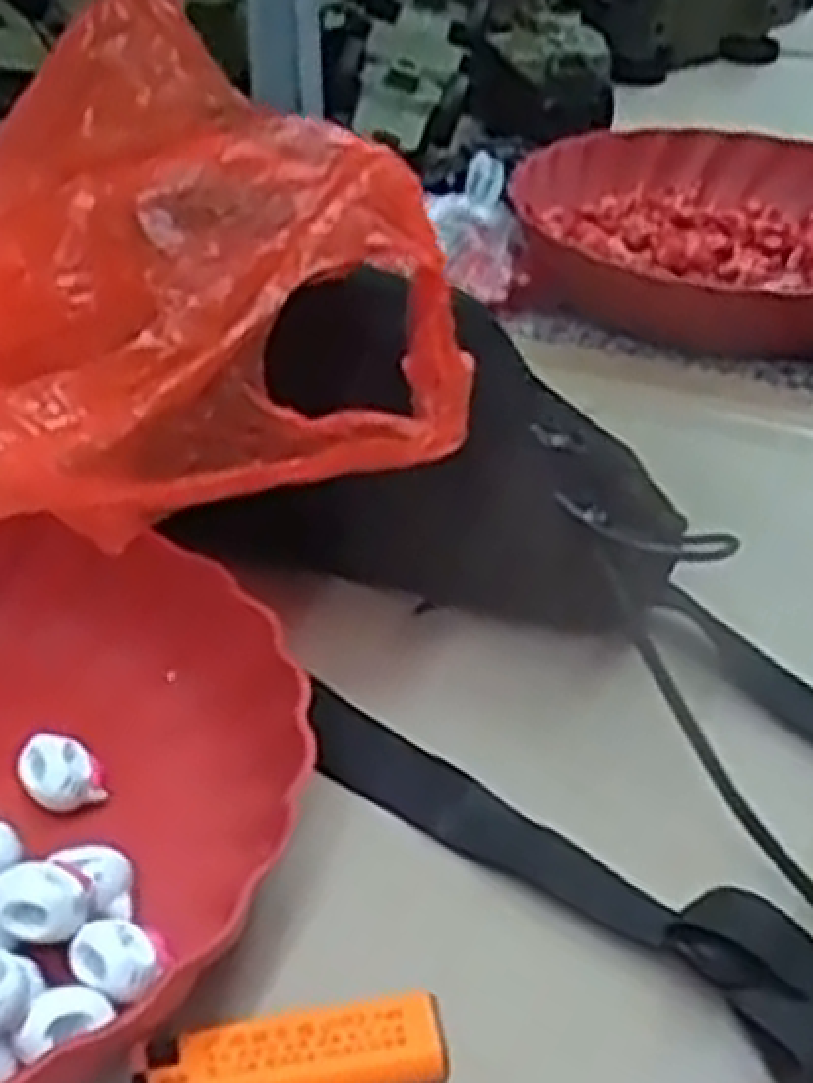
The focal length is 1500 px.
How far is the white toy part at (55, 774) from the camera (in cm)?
46.4
